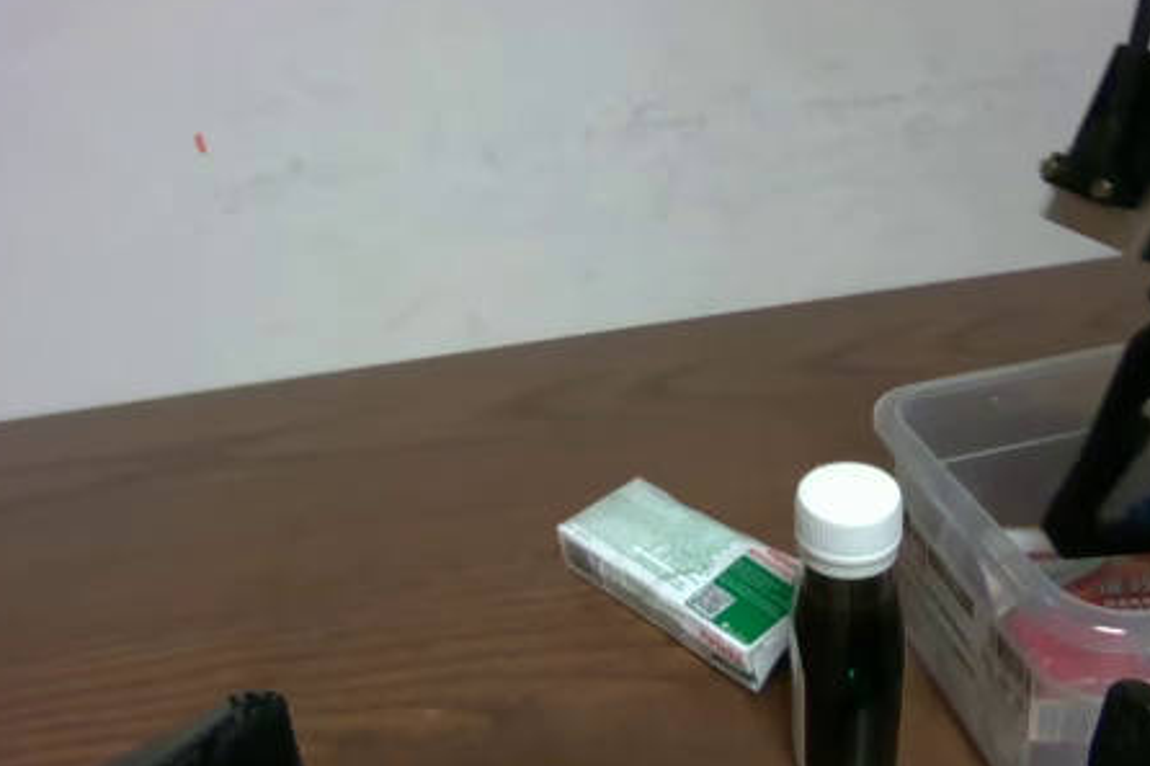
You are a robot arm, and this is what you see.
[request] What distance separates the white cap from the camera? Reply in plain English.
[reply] 0.230 meters, roughly.
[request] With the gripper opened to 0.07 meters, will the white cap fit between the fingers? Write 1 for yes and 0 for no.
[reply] 1
